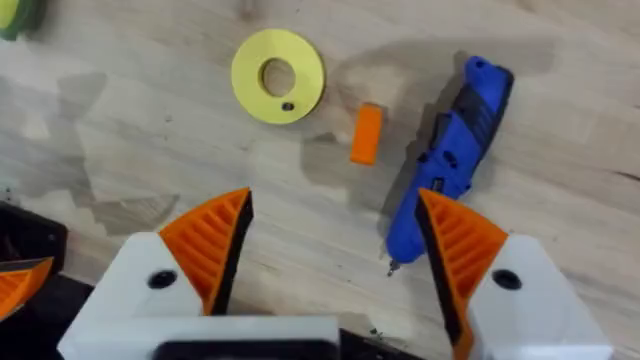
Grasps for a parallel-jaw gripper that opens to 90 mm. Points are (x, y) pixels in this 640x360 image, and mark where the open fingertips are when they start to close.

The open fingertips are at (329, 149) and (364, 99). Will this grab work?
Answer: No

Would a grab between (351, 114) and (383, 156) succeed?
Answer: Yes

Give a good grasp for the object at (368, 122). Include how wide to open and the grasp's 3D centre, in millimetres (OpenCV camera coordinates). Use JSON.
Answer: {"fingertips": [[342, 127], [390, 137]], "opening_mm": 41, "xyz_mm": [36, -35, 309]}

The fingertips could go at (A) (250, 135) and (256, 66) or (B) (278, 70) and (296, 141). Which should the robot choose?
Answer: B

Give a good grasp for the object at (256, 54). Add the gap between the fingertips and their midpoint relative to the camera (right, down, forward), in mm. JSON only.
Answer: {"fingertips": [[270, 18], [279, 75]], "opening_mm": 52, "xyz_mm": [-47, -121, 349]}

